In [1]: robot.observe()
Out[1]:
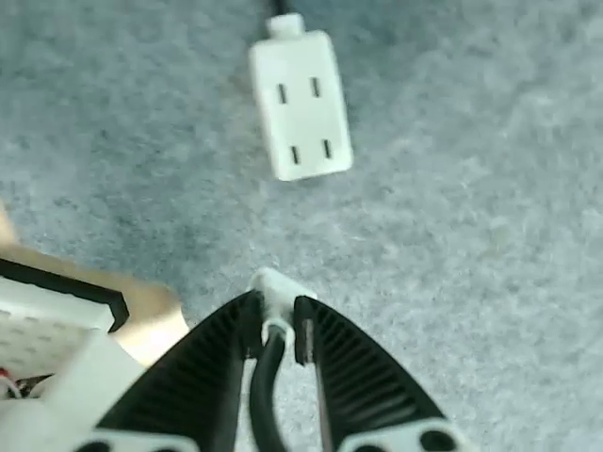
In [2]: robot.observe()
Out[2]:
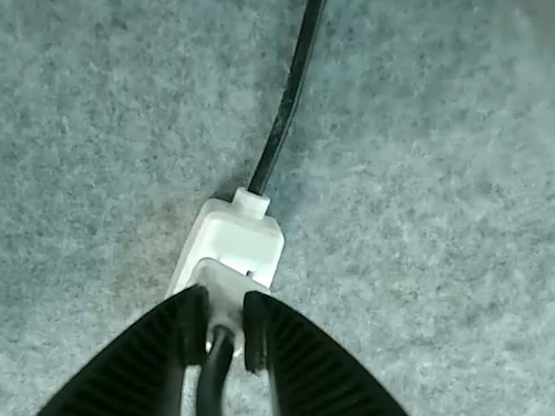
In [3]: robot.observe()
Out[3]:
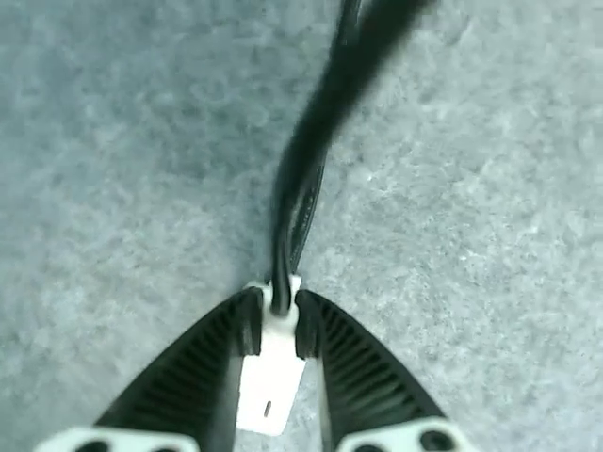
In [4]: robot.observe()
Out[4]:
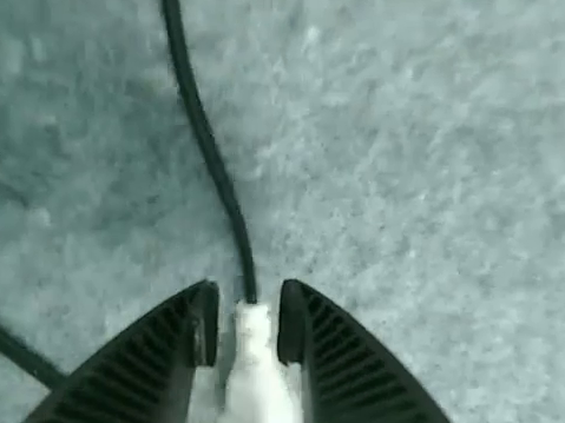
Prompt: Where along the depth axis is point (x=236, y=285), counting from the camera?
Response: The depth is 146 mm.

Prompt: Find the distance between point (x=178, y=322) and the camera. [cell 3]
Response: Roughly 136 mm from the viewpoint.

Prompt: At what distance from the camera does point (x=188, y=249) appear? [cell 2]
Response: The depth is 163 mm.

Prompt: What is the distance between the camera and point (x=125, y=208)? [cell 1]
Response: 179 mm from the camera.

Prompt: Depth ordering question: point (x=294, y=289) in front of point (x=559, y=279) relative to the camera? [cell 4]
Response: yep

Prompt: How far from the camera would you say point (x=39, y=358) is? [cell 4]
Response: The depth is 148 mm.

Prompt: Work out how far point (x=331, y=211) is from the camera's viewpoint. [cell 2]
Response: Point (x=331, y=211) sits about 177 mm away.

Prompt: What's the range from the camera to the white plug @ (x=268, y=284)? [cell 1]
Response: It's roughly 136 mm from the lens.

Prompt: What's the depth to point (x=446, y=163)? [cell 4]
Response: About 142 mm.

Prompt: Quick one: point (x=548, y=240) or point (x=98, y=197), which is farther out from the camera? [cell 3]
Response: Point (x=548, y=240) is further away.

